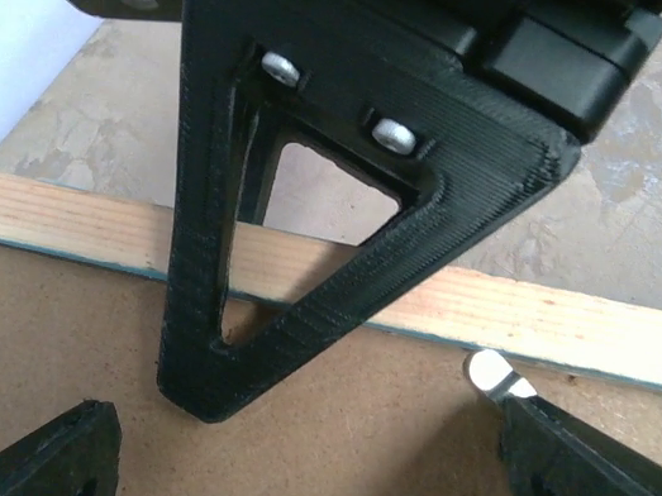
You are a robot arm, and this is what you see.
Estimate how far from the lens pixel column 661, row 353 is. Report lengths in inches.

3.8 in

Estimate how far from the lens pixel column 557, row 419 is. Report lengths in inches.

3.2 in

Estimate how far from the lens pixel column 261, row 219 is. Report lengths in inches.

4.8 in

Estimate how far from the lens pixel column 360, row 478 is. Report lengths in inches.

3.9 in

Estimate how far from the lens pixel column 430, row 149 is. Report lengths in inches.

2.9 in

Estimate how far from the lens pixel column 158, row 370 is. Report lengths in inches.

3.6 in

